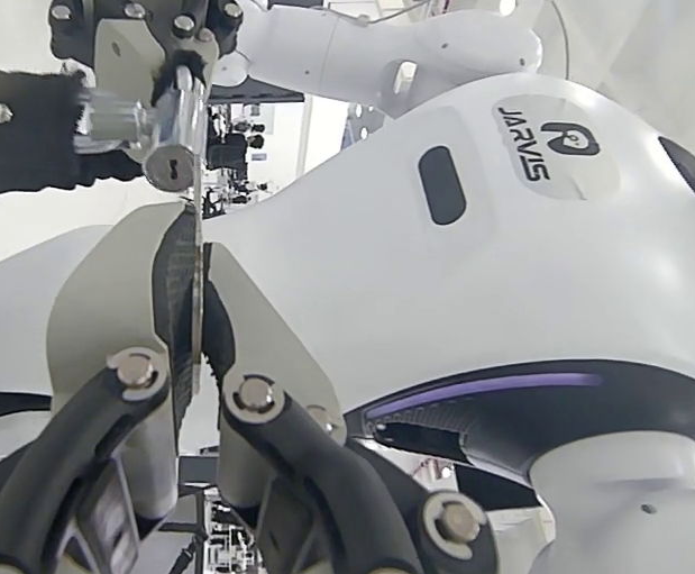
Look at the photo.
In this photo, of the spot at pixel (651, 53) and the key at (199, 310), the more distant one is the spot at pixel (651, 53).
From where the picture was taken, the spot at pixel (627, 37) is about 4.9 metres away.
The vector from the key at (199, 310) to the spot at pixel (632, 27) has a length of 5.7 metres.
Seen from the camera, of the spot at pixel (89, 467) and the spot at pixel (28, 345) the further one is the spot at pixel (28, 345).
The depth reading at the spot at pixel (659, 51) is 4.7 metres.
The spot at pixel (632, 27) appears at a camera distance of 4.8 metres.
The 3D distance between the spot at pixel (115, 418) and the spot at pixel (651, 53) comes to 5.6 metres.
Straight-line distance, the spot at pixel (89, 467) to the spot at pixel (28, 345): 0.4 metres.
